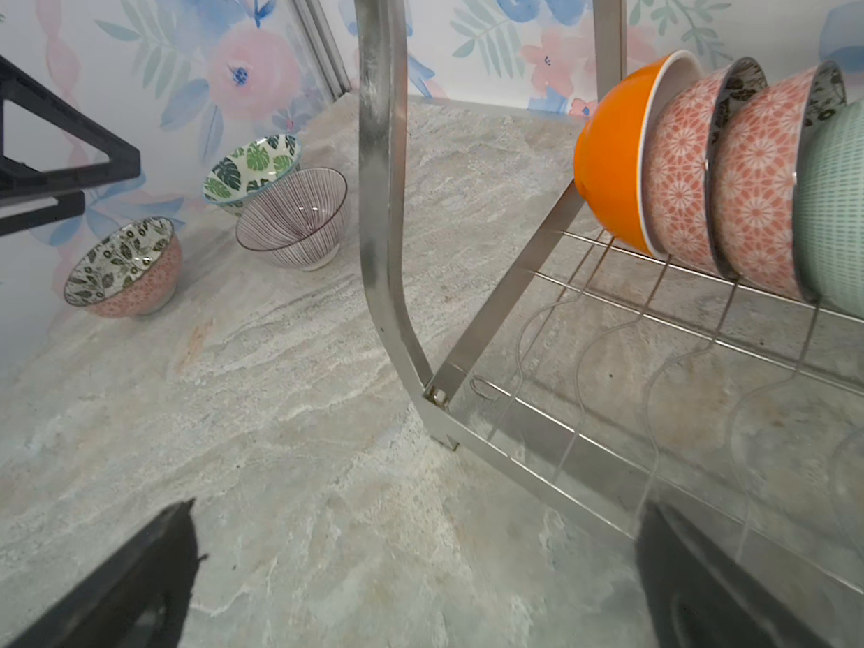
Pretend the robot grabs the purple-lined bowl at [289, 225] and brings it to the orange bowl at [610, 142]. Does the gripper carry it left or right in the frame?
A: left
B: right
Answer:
B: right
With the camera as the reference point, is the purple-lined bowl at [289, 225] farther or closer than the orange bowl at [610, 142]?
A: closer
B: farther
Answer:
B: farther
